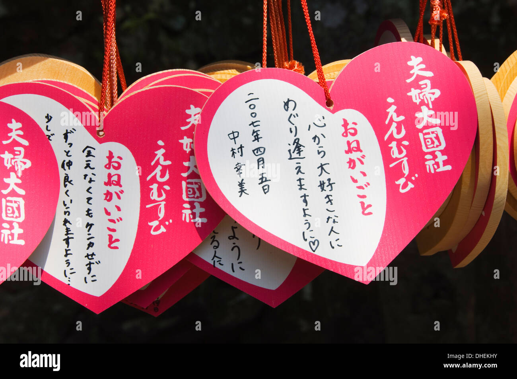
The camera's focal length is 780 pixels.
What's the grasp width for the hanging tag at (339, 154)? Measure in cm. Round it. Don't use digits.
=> ten centimetres
